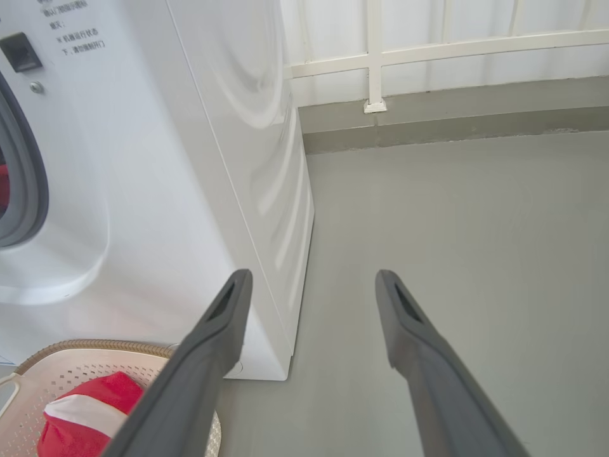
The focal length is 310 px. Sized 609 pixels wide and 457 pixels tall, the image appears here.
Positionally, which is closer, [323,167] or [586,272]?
[586,272]

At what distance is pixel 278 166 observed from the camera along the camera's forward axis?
0.470 metres

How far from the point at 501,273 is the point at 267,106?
0.503m

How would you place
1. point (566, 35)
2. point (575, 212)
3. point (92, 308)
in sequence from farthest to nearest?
point (566, 35) → point (575, 212) → point (92, 308)

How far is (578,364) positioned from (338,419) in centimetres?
35.5

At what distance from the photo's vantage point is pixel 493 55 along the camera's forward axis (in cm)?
106.6

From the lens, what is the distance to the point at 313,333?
536 millimetres

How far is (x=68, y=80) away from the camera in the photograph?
0.641 feet

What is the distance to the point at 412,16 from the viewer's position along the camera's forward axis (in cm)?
97.7

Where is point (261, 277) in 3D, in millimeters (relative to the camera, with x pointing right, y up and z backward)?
(-51, -59, -361)

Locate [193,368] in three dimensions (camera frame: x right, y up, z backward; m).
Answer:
(-0.025, -0.032, -0.068)

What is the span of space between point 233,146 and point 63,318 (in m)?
0.329

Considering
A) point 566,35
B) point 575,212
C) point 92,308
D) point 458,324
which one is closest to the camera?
point 92,308

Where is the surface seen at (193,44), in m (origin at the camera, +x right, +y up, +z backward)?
(-0.082, 0.134, -0.237)

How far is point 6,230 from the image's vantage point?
31.8cm

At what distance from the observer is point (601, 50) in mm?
992

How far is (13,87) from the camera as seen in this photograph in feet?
0.727

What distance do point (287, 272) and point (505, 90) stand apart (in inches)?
41.55

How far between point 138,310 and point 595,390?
60.3 centimetres

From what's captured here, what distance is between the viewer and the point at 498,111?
3.130 feet

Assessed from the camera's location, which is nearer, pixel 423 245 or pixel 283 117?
pixel 283 117

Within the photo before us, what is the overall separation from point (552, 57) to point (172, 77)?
130.9cm

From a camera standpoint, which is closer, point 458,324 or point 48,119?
point 48,119
